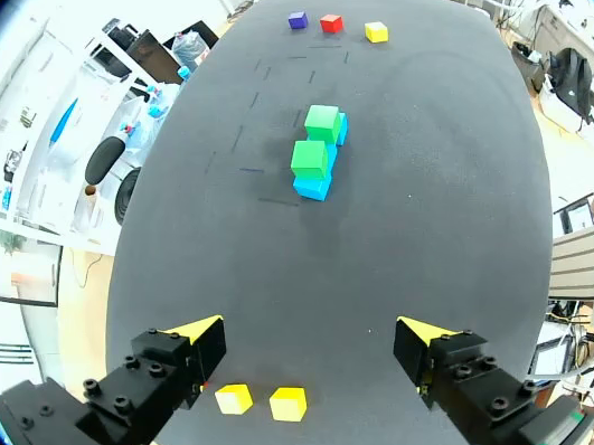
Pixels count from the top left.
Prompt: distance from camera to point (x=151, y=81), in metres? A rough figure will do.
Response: 1.12 m

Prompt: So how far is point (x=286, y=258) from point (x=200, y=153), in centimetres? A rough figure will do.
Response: 22 cm

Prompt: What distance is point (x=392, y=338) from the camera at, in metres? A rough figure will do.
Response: 0.21 m

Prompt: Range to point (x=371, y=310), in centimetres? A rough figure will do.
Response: 22 cm

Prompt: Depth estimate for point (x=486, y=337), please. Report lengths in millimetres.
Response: 173 mm

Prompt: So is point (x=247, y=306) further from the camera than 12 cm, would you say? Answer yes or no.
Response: yes

